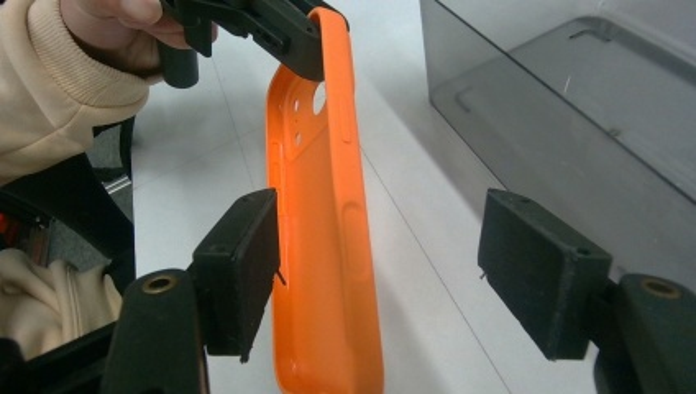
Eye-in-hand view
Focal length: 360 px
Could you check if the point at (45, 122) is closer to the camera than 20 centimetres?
No
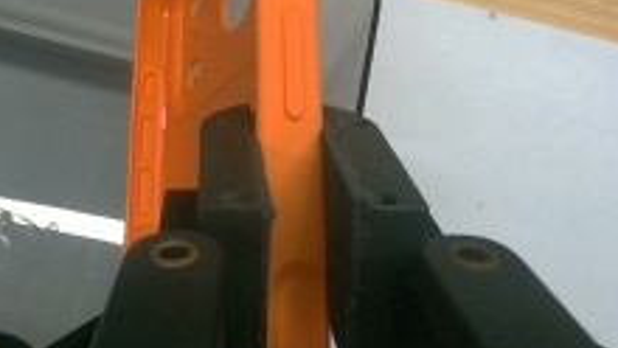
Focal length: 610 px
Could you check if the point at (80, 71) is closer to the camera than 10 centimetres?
No
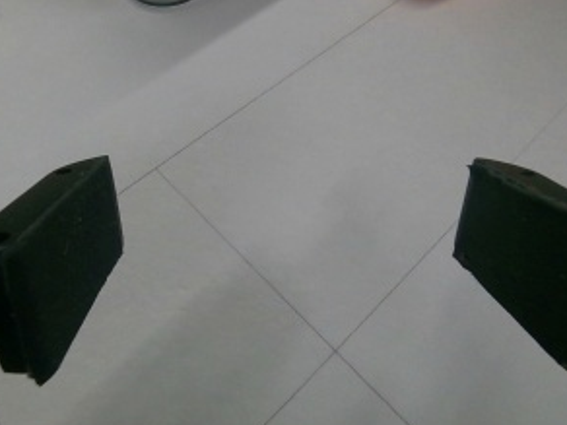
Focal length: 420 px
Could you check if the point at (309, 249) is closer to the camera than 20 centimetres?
Yes
